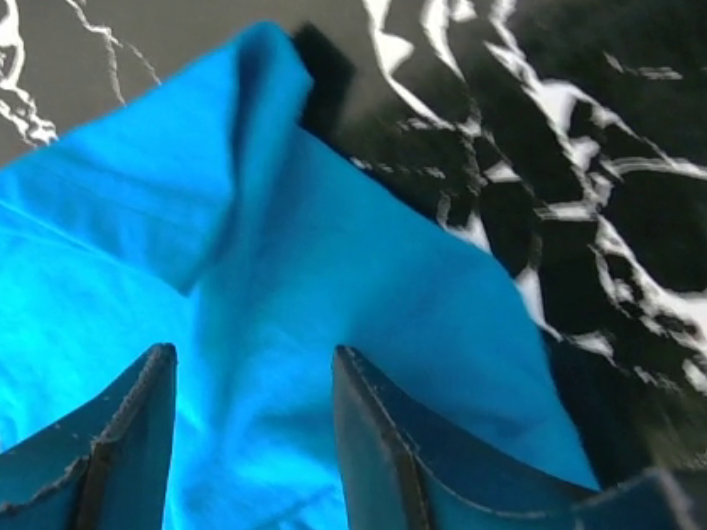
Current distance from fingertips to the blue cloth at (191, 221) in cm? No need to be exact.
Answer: 3 centimeters
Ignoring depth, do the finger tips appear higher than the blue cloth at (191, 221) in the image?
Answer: no
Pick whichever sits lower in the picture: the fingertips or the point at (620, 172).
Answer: the fingertips
